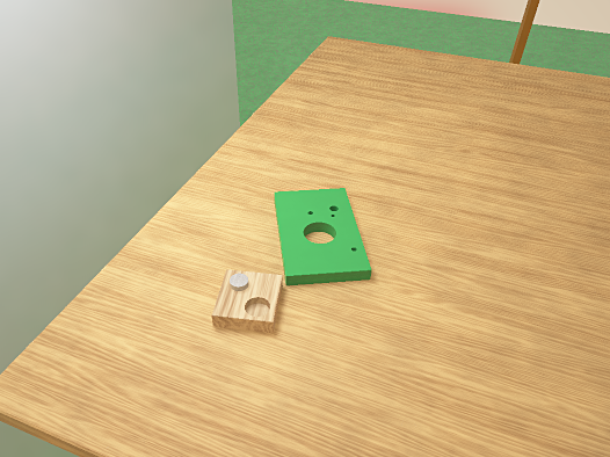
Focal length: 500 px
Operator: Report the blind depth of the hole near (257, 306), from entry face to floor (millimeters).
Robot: 12
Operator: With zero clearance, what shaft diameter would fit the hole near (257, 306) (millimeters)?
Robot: 31
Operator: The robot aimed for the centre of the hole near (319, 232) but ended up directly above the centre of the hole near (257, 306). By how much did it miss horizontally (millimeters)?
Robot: 165
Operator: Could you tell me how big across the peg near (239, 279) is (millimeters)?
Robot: 24
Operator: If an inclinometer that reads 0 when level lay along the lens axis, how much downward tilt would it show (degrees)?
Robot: 40
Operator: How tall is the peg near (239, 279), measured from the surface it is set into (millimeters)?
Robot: 8
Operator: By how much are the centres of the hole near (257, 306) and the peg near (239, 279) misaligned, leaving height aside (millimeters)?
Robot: 45
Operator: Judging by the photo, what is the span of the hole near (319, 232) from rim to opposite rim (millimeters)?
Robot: 47
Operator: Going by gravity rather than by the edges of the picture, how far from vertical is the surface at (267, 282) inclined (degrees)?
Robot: 90
